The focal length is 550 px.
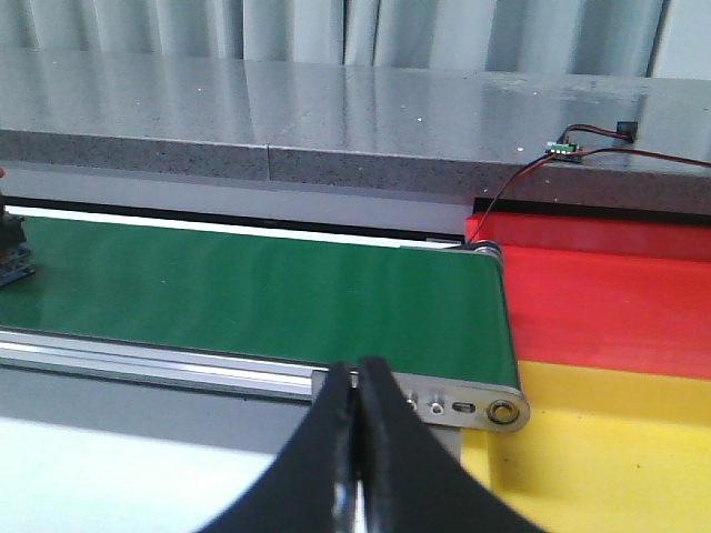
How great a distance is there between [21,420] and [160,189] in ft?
1.106

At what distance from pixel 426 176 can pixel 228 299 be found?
0.276 meters

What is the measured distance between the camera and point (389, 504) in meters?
0.066

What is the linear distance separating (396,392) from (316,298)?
0.261 metres

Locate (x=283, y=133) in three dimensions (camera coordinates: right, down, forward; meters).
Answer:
(-0.077, -0.136, 0.620)

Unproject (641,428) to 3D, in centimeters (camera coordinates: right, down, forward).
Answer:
(18.3, 11.0, 34.8)

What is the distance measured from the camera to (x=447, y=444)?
0.302 metres

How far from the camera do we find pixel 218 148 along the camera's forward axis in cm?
58.4

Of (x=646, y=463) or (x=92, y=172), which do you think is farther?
(x=92, y=172)

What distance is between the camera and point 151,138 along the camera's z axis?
0.599 meters

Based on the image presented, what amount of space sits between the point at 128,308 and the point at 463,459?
0.218m

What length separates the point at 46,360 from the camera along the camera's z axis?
1.065ft

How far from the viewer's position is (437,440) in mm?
82

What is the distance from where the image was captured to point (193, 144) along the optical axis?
0.588m

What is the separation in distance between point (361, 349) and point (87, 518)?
0.555ft

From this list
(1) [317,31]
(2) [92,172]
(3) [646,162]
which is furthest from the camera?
(1) [317,31]

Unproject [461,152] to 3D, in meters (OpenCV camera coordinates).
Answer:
(0.113, -0.104, 0.563)

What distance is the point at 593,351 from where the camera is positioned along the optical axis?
0.417 m

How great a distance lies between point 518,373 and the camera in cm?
29.5

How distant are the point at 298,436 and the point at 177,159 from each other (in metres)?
0.563

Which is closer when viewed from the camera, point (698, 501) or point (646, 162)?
point (698, 501)

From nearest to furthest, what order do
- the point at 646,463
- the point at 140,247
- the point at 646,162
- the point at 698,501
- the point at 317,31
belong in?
the point at 698,501 → the point at 646,463 → the point at 140,247 → the point at 646,162 → the point at 317,31
